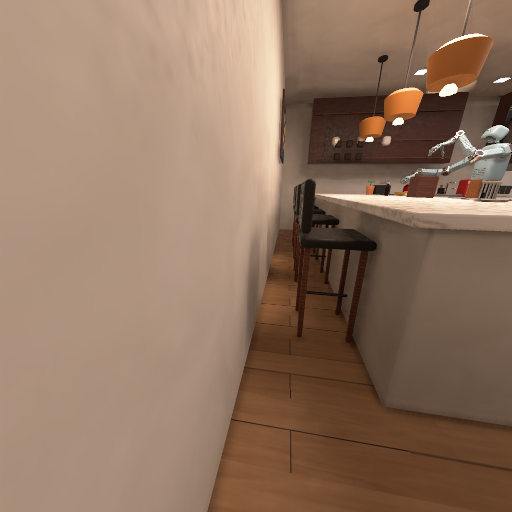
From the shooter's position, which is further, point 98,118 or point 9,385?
point 98,118

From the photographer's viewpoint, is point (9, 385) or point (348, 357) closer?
point (9, 385)

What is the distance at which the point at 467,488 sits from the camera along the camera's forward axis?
0.70 meters

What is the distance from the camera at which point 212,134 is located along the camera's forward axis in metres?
0.50

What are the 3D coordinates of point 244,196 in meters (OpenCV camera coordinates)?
(-0.050, -0.259, 0.895)

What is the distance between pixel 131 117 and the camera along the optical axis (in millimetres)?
246

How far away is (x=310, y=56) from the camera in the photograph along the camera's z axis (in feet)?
9.26

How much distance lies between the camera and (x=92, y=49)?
7.63 inches

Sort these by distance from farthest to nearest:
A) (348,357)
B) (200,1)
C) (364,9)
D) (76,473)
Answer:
(364,9), (348,357), (200,1), (76,473)

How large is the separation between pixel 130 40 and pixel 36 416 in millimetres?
386

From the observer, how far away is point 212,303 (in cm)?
57.2

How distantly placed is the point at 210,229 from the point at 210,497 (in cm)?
86.6

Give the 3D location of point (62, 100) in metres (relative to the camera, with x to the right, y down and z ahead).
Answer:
(-0.161, -0.130, 0.172)

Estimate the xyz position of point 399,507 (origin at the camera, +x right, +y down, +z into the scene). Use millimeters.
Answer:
(459, 805, 660)

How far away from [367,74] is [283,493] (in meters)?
4.74

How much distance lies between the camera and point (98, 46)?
20.0 cm

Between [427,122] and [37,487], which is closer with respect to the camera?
[37,487]

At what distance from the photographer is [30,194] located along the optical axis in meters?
0.15

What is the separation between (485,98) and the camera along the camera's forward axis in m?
3.90

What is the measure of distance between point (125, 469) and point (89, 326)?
22.1 cm

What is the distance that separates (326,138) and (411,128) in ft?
4.86

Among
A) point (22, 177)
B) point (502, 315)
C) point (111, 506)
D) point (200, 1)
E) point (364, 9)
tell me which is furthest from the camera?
point (364, 9)

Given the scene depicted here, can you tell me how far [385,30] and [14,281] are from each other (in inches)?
148.33
